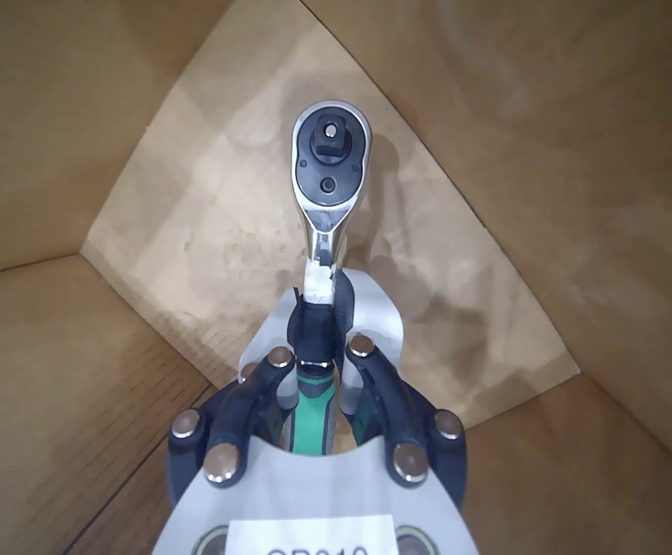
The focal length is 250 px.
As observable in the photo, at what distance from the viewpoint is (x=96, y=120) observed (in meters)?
0.11

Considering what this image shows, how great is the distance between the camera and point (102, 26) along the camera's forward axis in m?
0.08

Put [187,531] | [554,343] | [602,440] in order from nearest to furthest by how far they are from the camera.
[187,531], [602,440], [554,343]

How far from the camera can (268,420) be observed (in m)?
0.08

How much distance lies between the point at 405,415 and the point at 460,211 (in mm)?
107

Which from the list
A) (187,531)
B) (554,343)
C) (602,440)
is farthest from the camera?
(554,343)

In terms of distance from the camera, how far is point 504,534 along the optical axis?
119 mm

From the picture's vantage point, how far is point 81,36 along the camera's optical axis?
0.256ft

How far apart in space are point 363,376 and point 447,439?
0.03 metres

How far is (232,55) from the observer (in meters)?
0.12

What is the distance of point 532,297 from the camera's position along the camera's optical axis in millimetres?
141

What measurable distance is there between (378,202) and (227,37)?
117 mm

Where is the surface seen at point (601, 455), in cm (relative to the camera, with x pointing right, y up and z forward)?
(13.5, -8.9, 11.4)

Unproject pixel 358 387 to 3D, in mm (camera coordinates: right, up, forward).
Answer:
(9, -38, 85)

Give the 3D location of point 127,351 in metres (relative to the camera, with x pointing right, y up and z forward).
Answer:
(-0.142, -0.052, 0.171)

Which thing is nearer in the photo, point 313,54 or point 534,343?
point 313,54

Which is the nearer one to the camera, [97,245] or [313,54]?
[313,54]

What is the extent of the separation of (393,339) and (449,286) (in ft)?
0.23

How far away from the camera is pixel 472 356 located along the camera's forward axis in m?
0.16

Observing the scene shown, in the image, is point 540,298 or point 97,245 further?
point 97,245

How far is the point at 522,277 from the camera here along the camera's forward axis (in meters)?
0.14

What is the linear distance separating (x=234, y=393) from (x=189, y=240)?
0.410ft

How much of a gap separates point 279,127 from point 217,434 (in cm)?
13.8
